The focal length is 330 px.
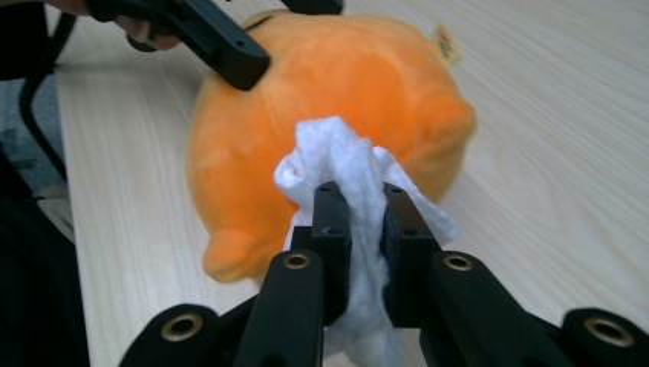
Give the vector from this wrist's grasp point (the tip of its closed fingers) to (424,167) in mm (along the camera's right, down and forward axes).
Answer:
(30, -13, 15)

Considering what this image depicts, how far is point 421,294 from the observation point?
2.89 inches

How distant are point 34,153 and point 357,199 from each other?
1.483 metres

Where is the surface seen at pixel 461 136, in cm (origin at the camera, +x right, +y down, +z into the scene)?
(5.4, -1.8, 12.9)

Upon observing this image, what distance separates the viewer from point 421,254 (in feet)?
0.236

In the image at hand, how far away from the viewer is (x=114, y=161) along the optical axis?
21.7 cm

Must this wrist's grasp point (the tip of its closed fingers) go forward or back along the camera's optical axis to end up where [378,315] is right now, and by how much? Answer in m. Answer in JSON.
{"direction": "back", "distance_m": 0.034}

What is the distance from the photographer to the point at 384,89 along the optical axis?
5.17 inches

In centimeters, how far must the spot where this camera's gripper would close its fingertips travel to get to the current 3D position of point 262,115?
4.9

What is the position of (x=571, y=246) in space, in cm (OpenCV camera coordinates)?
(12.9, 3.3, 17.2)

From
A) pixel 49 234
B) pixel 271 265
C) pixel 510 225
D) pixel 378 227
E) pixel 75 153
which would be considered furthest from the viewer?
pixel 49 234

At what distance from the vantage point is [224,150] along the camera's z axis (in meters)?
0.131

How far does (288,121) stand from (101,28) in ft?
1.014

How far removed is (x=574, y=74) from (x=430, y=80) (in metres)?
0.198

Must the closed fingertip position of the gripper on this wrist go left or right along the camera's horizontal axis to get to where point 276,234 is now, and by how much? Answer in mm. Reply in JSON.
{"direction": "left", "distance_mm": 25}

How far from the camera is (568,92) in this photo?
24.3 centimetres

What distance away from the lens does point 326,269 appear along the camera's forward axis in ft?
0.240

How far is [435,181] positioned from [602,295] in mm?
108

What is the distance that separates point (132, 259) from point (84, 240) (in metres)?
0.033

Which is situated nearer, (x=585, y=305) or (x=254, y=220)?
(x=254, y=220)

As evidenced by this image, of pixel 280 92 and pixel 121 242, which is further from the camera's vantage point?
pixel 121 242

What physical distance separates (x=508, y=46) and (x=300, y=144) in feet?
0.855

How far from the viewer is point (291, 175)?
10.4 cm

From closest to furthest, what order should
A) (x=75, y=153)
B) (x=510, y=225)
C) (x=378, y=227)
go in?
(x=378, y=227) < (x=510, y=225) < (x=75, y=153)

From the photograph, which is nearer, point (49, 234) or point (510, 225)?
point (510, 225)

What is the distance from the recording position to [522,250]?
17.2 centimetres

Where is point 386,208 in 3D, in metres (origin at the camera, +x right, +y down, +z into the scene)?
(0.016, 0.007, 0.088)
